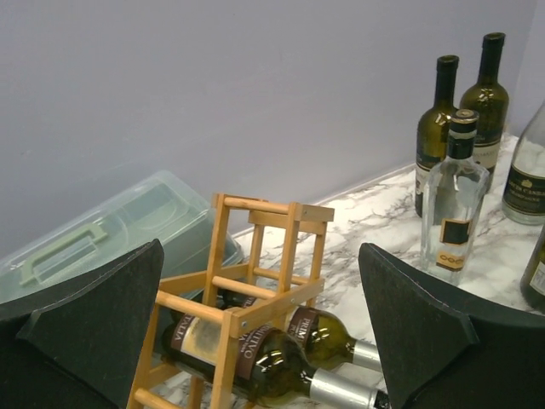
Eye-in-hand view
[request] What lateral correction lines the TCP up with the rack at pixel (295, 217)? A rough figure will do. Tell me briefly.
[reply] 30 mm to the right, more or less.
[request] What lateral correction lines the TCP up with the dark labelled bottle at pixel (275, 374)? A rough figure will do. Tell me briefly.
[reply] 7 mm to the right, more or less.
[request] How far past the fingertips, in the pointing direction, is the rack? A rough figure will do. Tell me briefly.
[reply] The rack: 155 mm.
